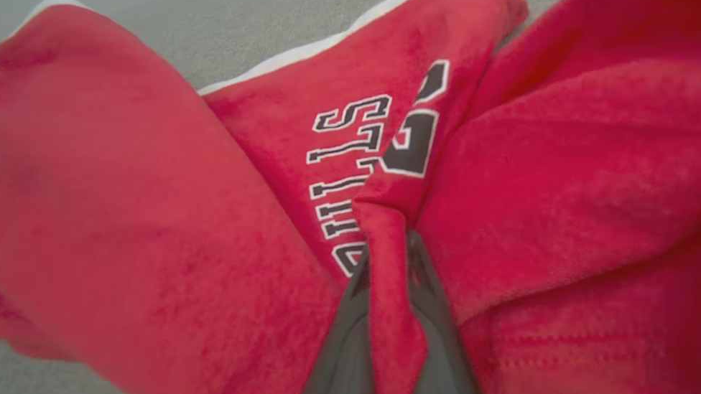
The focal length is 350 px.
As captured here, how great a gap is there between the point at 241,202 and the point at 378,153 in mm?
41

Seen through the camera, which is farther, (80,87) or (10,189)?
(80,87)

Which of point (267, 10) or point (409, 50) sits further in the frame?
point (267, 10)

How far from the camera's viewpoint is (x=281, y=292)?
0.093m

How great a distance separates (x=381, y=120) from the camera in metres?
0.113

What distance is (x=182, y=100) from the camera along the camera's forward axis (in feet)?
0.410

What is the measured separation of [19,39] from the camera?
15.8 cm

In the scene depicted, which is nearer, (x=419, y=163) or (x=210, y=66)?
(x=419, y=163)

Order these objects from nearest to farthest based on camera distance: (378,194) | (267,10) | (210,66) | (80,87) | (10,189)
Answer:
(378,194) < (10,189) < (80,87) < (210,66) < (267,10)

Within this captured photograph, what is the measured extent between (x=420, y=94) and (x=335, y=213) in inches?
1.62

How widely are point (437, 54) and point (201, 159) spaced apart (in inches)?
3.04

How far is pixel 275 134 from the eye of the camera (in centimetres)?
12.7

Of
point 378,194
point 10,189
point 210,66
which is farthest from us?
point 210,66

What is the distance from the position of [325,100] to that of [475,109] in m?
0.054

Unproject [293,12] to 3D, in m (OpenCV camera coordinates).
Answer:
(-0.033, -0.109, 0.215)

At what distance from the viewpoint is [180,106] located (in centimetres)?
12.3

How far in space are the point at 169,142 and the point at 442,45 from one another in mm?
88

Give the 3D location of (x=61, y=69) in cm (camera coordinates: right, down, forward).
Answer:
(-11.0, -4.8, 14.3)

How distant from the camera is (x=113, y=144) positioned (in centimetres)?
11.3

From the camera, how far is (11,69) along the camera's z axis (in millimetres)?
154

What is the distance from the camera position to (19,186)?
0.110m

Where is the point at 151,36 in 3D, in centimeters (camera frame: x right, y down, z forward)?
(-14.4, -11.6, 27.2)
